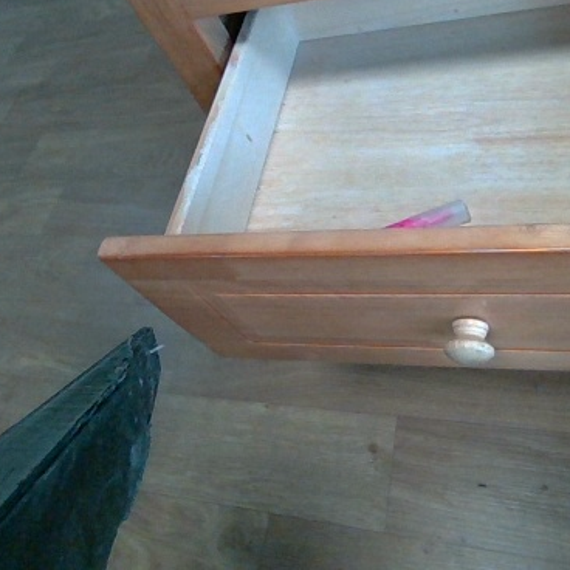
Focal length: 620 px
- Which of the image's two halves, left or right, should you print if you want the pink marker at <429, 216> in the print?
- Right.
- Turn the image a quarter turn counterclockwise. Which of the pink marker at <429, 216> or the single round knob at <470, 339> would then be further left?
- The pink marker.
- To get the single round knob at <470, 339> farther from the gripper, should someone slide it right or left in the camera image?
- Right.
